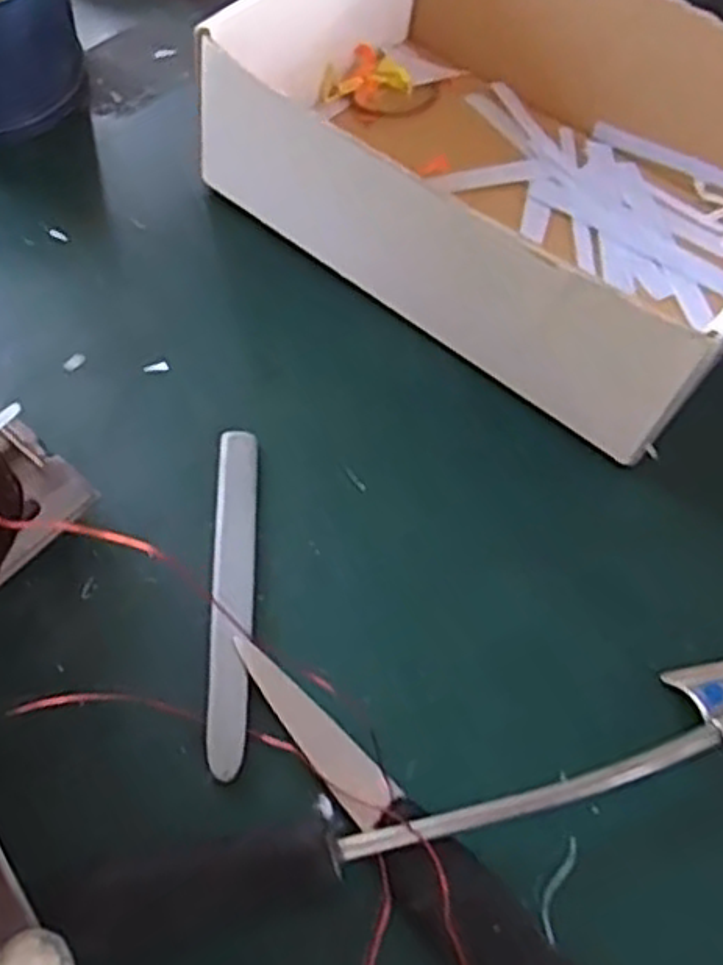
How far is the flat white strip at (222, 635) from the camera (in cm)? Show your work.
Endpoints: (240, 430), (225, 783)
True size ≈ 12.9 cm
Apparent size = √((240 - 225)² + (783 - 430)²) = 353 px
Focal length ≈ 920 px
Distance = focal length · true size / apparent size = 920 · 12.9 / 353 = 33.6 cm
